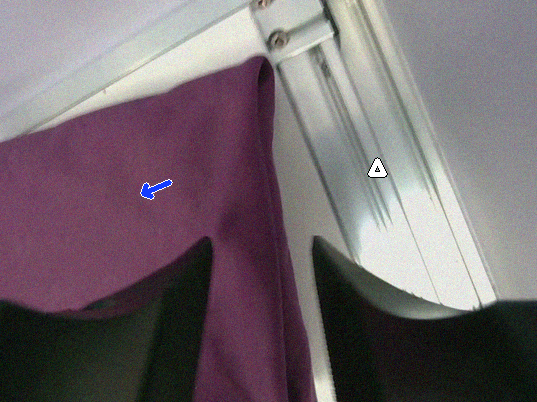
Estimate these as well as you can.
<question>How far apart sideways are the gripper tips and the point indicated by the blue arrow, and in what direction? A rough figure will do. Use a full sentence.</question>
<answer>Lining my fingers up with the point indicated by the blue arrow takes a sideways move of 70 mm left.</answer>
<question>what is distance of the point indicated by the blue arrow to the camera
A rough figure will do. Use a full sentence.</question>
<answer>The camera sees the point indicated by the blue arrow at a depth of 188 mm.</answer>
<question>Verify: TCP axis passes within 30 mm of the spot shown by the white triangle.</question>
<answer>No.</answer>
